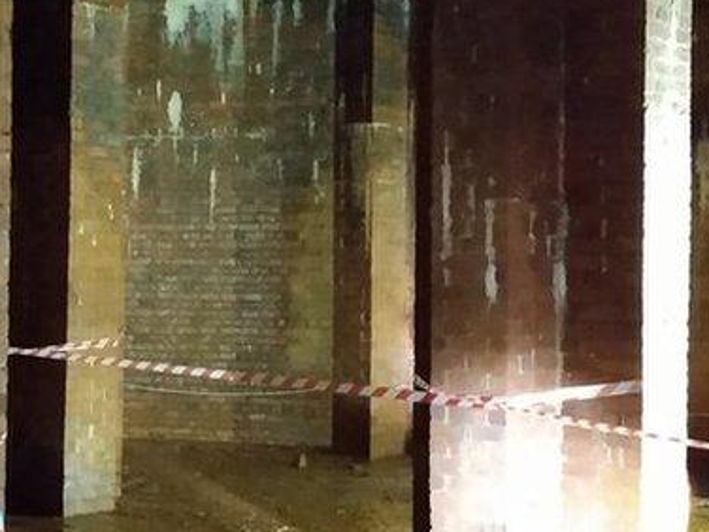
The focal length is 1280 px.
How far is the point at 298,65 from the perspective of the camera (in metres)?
12.8

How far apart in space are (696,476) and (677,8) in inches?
212

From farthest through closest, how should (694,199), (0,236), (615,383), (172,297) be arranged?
1. (172,297)
2. (694,199)
3. (615,383)
4. (0,236)

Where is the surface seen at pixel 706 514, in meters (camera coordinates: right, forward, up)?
(2.61, 9.76, -1.85)

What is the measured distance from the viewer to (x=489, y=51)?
6.74 meters

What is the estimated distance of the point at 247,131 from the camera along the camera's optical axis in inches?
513

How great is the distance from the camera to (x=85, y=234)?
924cm

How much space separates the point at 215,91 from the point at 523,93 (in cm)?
682

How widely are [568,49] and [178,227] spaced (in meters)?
7.12

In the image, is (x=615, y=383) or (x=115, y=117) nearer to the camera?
(x=615, y=383)

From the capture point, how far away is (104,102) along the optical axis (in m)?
9.30

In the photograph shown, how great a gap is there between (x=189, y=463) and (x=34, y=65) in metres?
4.05

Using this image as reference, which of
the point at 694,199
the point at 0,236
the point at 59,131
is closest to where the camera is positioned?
the point at 0,236

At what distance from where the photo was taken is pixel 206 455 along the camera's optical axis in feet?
39.2

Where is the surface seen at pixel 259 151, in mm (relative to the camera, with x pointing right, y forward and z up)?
(-977, 12998, 1164)

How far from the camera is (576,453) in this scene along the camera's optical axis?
6666mm

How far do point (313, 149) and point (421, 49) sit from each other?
5.44 m

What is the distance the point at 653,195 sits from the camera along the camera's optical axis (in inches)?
258

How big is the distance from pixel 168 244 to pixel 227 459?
257 centimetres

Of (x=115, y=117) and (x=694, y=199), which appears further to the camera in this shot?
(x=694, y=199)

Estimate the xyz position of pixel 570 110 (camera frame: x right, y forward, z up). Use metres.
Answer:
(1.11, 6.72, 0.81)

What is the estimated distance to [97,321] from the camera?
30.6ft

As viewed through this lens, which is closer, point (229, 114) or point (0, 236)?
point (0, 236)
